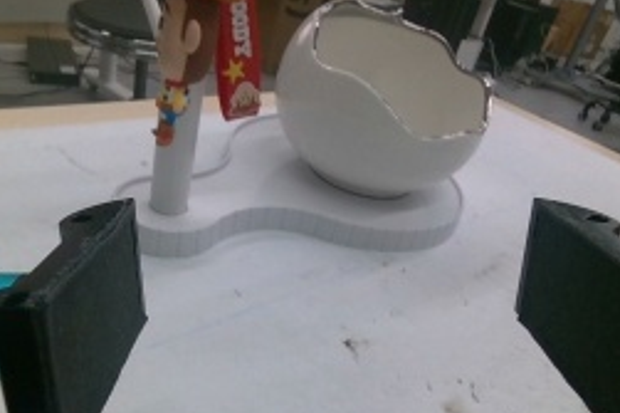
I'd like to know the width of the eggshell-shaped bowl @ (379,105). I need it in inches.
4.9 in
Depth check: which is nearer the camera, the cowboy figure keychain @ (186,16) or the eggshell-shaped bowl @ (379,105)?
The cowboy figure keychain
